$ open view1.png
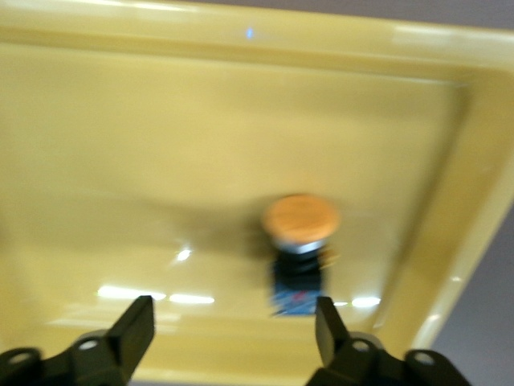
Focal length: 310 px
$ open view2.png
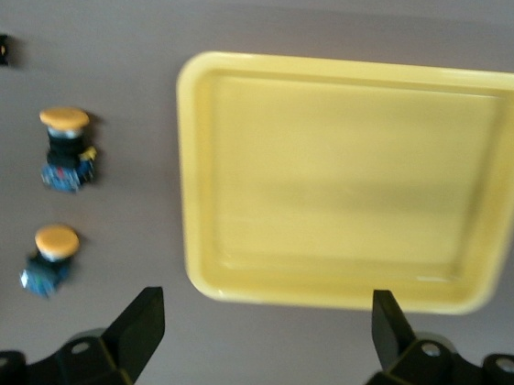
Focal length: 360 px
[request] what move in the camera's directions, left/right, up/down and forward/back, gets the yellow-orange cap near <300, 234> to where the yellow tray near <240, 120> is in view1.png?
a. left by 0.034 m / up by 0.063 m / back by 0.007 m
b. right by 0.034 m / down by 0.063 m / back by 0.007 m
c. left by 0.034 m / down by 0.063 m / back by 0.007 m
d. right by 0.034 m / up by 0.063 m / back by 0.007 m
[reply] a
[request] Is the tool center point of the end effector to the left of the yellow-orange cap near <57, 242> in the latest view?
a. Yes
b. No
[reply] b
